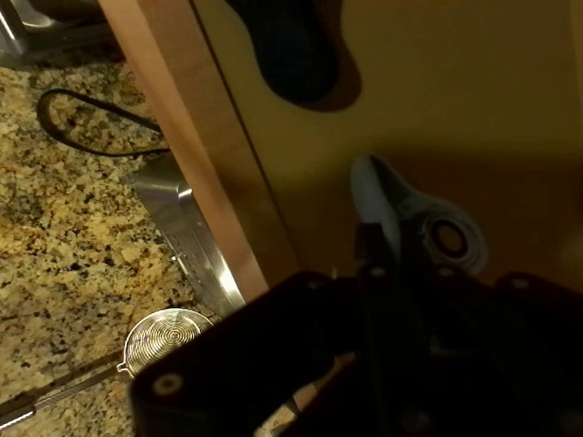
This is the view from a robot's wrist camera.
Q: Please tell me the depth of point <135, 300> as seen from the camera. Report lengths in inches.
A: 26.9 in
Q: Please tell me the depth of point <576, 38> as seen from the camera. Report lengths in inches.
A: 12.3 in
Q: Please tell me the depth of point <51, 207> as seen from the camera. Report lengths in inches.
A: 24.0 in
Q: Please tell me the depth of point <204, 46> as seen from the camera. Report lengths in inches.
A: 6.7 in
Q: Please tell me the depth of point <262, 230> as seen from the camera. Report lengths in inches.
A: 7.6 in
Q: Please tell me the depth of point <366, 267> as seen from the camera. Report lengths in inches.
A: 5.2 in
